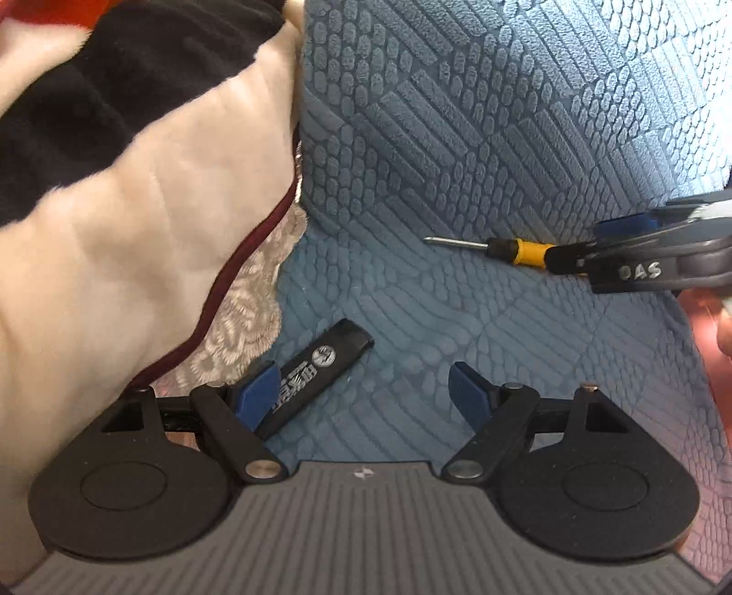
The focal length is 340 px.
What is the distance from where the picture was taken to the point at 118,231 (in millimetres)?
66

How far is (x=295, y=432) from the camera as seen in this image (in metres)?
0.14

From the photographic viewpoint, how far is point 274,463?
0.06 m

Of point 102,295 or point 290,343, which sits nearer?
point 102,295

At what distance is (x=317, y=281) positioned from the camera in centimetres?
20.0

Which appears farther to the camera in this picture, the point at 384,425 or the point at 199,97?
the point at 384,425

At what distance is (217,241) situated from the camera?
0.386 feet

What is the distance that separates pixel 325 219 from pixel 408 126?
2.99 inches

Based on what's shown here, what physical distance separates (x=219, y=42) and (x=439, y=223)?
6.66 inches

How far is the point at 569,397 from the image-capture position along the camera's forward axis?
166 mm

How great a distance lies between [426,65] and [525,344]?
0.17 meters

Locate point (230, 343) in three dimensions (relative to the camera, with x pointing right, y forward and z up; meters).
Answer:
(-0.058, 0.139, -0.024)

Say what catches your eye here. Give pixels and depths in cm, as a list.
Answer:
- screwdriver [517,251]: 22.5 cm
- cream cushion [137,229]: 7.3 cm

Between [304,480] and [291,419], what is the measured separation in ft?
0.32

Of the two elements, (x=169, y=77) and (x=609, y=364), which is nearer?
(x=169, y=77)

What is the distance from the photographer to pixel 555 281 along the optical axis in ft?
0.74

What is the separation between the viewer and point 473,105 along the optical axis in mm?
171

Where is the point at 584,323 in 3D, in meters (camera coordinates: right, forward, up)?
(0.153, 0.204, -0.026)
